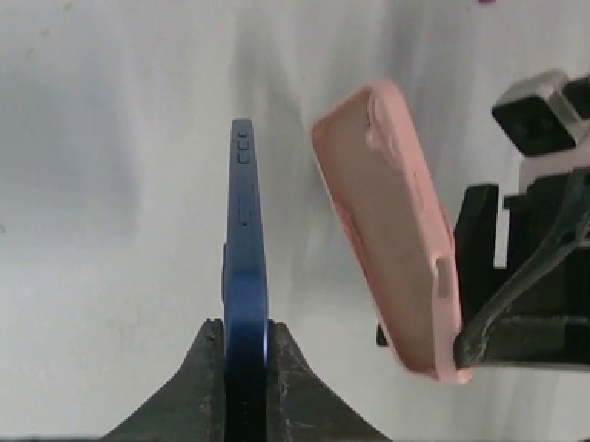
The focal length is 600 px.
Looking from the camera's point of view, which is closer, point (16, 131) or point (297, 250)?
point (16, 131)

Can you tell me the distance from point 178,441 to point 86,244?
0.673 feet

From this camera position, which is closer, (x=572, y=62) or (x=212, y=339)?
(x=212, y=339)

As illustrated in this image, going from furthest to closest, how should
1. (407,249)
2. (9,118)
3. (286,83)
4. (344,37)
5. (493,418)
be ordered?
(493,418) > (344,37) > (286,83) > (407,249) > (9,118)

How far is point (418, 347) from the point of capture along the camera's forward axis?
0.916 feet

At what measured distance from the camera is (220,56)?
301mm

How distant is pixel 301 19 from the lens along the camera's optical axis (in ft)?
1.098

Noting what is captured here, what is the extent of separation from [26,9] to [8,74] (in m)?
0.027

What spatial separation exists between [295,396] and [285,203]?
25.1 cm

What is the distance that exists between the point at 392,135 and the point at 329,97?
0.370 ft

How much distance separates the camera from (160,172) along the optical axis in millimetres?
284

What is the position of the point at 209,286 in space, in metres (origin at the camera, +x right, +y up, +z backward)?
(-0.045, -0.034, -0.310)

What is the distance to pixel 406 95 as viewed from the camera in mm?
404

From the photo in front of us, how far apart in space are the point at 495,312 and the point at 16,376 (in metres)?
0.213

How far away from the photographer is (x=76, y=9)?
249 millimetres

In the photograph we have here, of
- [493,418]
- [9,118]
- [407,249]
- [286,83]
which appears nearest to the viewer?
[9,118]

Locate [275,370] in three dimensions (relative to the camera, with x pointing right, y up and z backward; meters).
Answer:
(-0.004, -0.026, -0.104)

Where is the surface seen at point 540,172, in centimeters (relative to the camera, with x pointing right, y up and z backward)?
(13.8, 2.7, -34.9)

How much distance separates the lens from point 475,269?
32.9 cm

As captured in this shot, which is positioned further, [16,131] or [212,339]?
[16,131]

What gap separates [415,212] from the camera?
25.9 cm

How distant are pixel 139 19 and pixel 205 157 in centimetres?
7.1

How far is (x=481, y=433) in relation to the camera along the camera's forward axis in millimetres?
531
